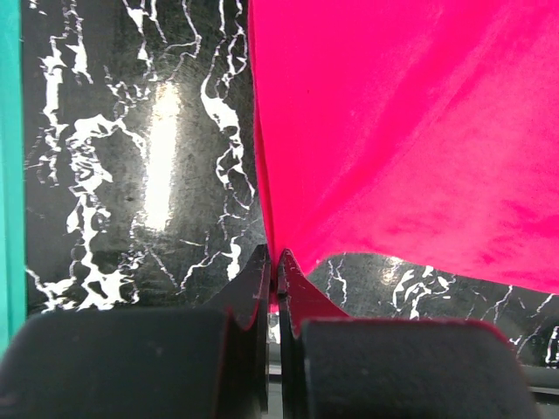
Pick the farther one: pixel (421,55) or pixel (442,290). pixel (442,290)
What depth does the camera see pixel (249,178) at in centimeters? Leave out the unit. 23.5
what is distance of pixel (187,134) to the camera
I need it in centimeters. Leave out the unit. 22.0
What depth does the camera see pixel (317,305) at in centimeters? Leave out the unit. 8.5
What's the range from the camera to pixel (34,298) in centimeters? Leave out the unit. 24.9
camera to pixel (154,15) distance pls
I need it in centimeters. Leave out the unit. 19.5
